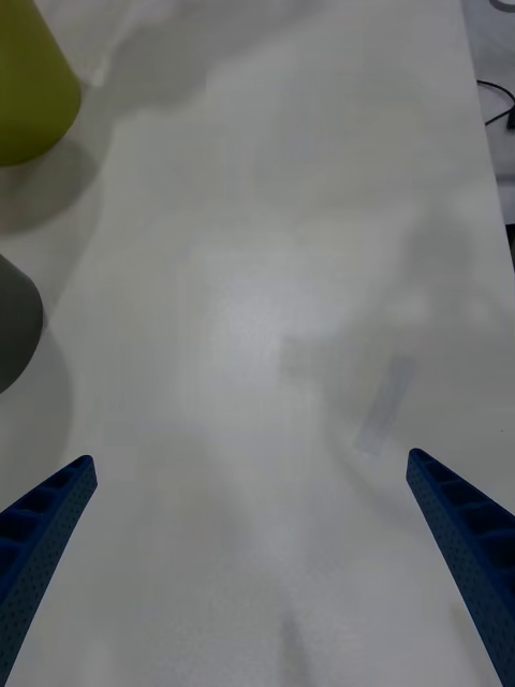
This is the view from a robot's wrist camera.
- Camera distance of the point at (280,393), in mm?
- Roughly 348 mm
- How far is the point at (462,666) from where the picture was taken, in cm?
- Roughly 26.5 cm
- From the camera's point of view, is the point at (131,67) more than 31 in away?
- No
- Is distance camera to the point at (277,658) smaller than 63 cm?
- Yes
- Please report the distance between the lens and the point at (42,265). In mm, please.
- Roughly 448 mm
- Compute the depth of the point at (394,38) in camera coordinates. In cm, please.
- Roughly 43.1 cm
